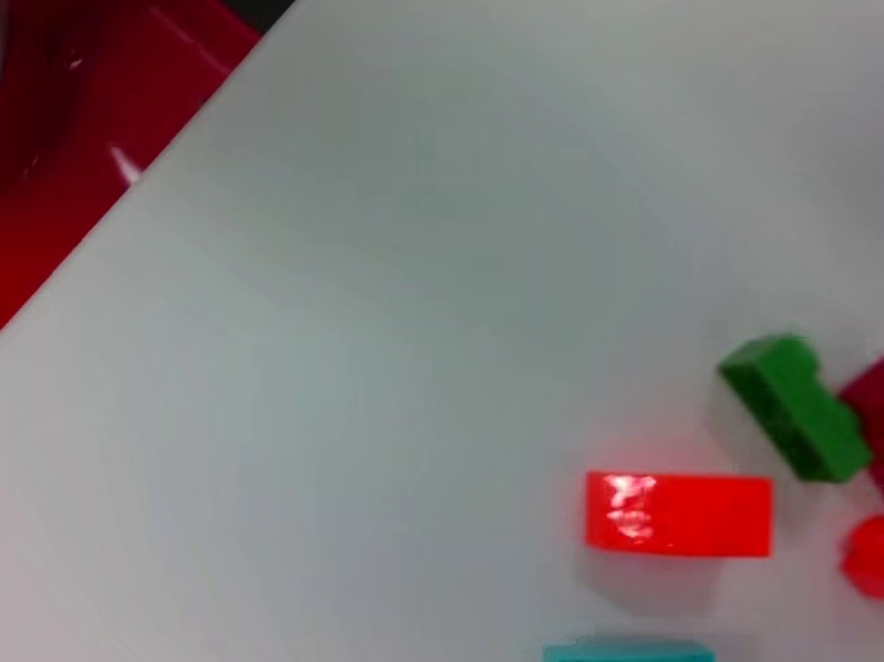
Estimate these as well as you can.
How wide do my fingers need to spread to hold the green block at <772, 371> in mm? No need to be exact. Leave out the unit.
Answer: 15
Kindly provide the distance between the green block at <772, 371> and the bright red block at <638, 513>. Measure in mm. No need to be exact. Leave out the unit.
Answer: 39
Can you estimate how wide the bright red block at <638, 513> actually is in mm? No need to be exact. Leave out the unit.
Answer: 15
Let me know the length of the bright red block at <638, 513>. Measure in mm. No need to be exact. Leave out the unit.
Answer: 34
